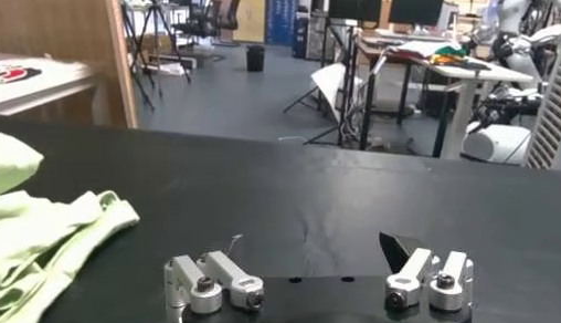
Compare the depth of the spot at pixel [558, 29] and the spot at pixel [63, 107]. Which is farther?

spot at pixel [558, 29]

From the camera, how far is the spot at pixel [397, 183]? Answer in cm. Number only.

51.7

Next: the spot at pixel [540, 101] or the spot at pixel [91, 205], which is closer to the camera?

spot at pixel [91, 205]

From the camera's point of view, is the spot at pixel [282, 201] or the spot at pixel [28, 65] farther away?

spot at pixel [28, 65]

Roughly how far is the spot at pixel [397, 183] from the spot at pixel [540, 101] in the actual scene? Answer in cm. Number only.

109.2

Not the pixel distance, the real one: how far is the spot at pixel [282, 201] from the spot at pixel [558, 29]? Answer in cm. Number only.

245.4

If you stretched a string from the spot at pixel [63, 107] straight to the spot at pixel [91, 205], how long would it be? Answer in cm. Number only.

107.2

